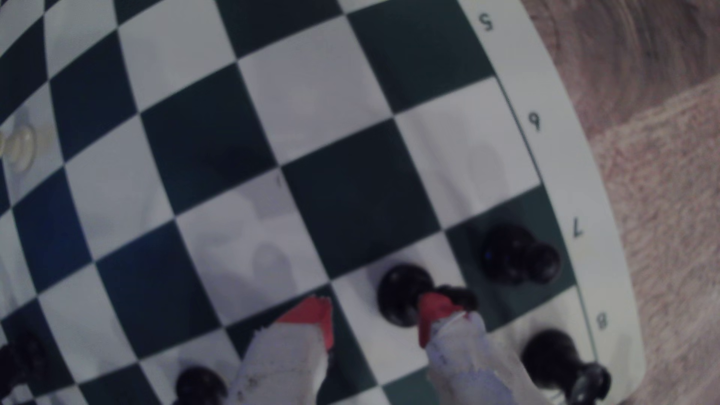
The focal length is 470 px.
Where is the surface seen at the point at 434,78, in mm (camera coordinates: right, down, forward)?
(17, -42, 139)

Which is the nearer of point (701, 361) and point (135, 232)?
point (135, 232)

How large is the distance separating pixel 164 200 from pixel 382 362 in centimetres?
8.6

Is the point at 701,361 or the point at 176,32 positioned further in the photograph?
the point at 701,361

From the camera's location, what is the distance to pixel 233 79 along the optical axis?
13.4 cm

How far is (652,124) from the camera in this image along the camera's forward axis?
0.15 metres

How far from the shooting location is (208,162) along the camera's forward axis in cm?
13.3

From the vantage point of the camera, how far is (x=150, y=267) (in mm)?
131

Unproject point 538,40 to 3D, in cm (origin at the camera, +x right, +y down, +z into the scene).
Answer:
(5.5, -6.0, 14.2)

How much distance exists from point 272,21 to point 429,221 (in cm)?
8.1

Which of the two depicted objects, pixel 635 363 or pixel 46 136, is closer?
pixel 46 136

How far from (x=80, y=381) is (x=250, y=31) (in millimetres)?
143

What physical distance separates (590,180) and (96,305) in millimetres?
177

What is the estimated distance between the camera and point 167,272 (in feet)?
0.43

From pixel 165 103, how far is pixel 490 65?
0.349 ft

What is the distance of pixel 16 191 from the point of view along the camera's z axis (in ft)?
0.41

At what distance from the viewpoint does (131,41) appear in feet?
0.42

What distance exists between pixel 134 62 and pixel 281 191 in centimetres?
7.1

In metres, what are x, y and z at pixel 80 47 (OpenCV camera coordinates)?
(-0.112, -0.062, 0.127)

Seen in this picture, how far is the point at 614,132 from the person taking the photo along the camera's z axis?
0.479 ft

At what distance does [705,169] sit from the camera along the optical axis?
15.1 cm
